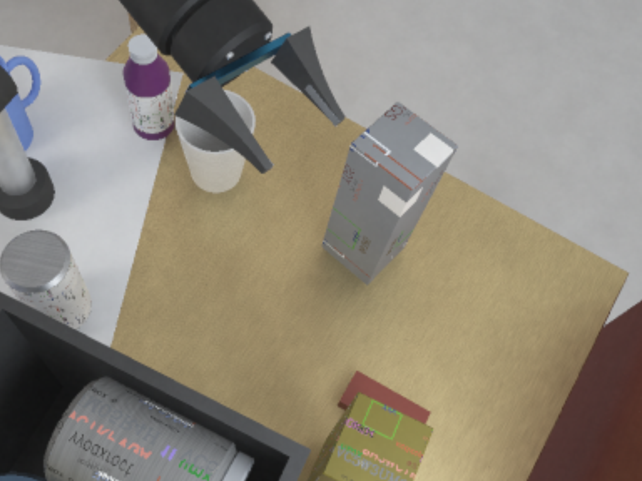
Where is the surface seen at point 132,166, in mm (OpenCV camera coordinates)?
(-227, -90, 813)

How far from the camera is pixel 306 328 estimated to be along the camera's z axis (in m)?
0.747

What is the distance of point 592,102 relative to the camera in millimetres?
1990

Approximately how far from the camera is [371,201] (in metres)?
0.658

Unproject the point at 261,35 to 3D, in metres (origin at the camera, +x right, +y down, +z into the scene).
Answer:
(-0.038, -0.128, 0.434)

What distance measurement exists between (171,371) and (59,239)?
18.3 centimetres

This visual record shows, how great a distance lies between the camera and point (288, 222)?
80.5 centimetres

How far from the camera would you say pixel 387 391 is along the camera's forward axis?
2.316ft

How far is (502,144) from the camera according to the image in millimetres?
1887

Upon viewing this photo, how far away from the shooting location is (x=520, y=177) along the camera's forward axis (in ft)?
6.050

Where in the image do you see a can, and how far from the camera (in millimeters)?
[45,276], 605 millimeters

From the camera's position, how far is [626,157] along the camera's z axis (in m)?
1.915

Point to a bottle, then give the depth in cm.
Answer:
[149,91], 75.3 cm
